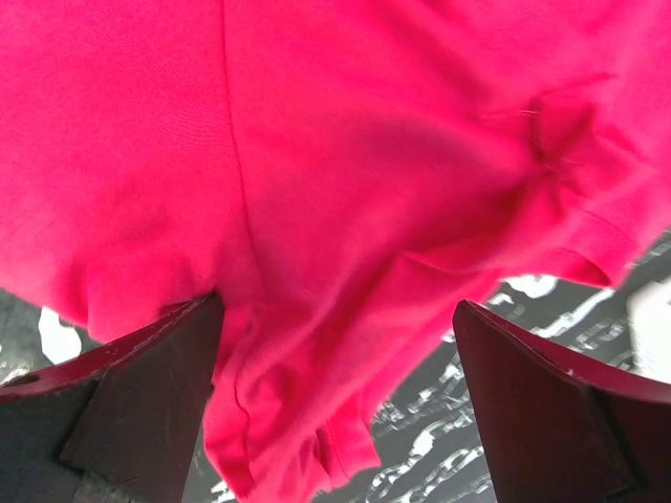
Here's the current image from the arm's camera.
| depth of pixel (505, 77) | 13 cm |
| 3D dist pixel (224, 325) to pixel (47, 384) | 8 cm |
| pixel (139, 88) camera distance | 10 cm |
